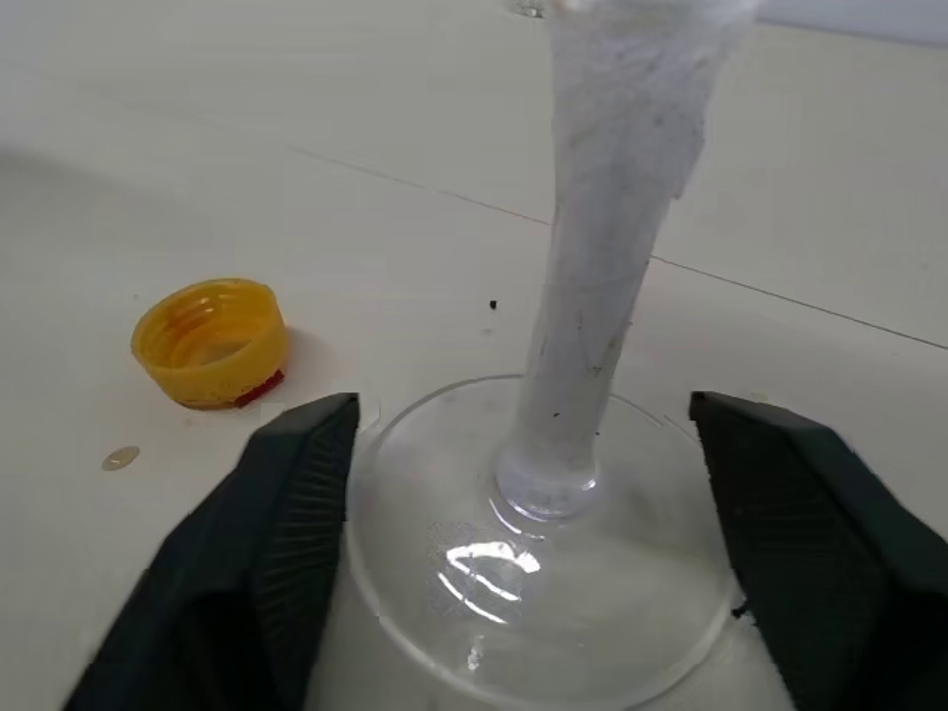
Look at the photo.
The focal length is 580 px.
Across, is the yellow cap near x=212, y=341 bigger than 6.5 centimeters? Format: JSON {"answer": false}
